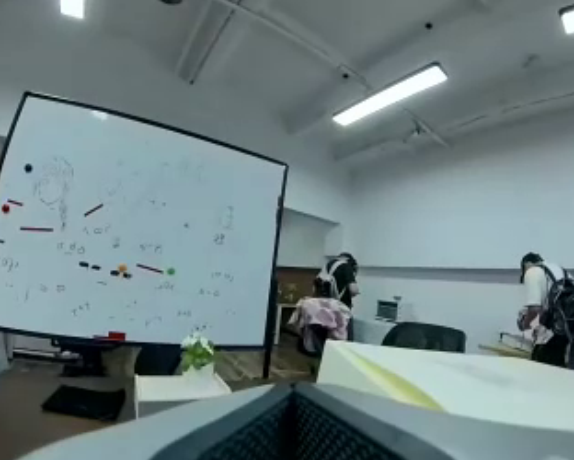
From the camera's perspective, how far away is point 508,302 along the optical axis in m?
2.425

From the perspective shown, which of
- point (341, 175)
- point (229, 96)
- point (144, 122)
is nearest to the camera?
point (144, 122)

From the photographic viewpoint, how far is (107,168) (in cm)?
97.8

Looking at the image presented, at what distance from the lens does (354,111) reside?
267.0cm

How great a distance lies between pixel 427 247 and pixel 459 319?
961mm

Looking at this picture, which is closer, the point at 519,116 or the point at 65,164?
the point at 65,164

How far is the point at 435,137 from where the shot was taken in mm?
3083

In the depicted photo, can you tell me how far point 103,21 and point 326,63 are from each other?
99.68 inches

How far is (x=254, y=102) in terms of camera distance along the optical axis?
3.691 meters

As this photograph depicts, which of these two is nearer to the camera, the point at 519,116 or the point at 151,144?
the point at 151,144

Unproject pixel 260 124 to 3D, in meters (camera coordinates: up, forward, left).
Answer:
(1.468, 3.729, 0.363)

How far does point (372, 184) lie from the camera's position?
4201 mm

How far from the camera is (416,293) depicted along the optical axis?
335.7 centimetres

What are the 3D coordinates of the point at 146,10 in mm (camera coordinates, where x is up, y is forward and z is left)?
(2284, 2280, 1416)

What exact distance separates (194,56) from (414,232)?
3.468 metres

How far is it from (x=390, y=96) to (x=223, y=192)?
1956mm

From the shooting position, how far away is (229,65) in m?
3.051

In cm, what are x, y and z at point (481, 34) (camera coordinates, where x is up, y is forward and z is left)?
(166.2, 179.9, -160.5)

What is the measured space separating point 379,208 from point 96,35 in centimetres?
437.5

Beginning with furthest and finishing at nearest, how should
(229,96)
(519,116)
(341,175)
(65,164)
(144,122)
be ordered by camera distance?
(341,175) > (229,96) > (519,116) > (144,122) > (65,164)

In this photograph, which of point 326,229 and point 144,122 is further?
point 326,229

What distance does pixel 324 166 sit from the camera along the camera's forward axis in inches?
168.95

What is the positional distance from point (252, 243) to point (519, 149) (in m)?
3.163
